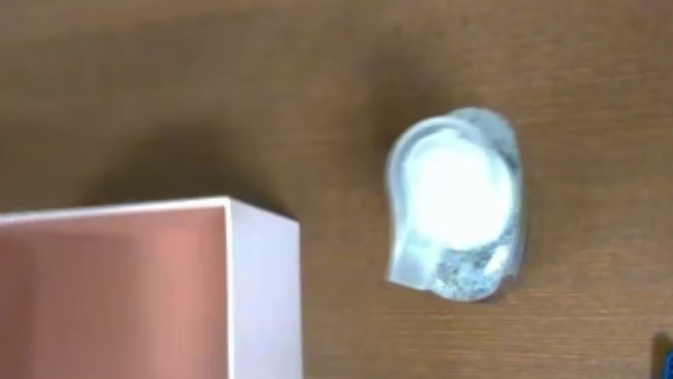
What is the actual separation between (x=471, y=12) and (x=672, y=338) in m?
0.217

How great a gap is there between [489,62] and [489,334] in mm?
158

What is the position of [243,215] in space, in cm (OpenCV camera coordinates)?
(-4.5, 1.3, 32.1)

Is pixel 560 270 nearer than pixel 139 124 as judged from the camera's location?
Yes

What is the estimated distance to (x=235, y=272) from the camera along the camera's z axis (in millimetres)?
304

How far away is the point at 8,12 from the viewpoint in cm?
50.2

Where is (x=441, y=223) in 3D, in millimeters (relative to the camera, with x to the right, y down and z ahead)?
(39, 12, 233)

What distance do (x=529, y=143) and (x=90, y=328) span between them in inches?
11.88

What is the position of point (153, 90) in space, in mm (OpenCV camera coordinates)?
(-123, -67, 448)

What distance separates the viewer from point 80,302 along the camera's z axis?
0.435 m

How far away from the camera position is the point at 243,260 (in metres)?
0.315

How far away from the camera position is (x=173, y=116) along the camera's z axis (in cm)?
44.0

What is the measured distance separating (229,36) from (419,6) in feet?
0.424

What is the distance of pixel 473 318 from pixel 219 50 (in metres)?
0.240

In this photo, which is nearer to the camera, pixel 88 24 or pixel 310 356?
pixel 310 356

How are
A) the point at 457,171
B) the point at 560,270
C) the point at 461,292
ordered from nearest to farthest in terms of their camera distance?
the point at 457,171, the point at 461,292, the point at 560,270

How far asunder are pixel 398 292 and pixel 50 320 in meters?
0.237

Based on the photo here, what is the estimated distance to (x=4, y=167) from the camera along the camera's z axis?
1.567ft

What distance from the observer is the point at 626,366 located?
32.6 centimetres

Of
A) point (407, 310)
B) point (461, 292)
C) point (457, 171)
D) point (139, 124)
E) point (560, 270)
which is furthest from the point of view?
point (139, 124)

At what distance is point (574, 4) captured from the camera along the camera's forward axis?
36.8 cm

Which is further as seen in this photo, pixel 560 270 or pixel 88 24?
pixel 88 24

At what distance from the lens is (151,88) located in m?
0.449
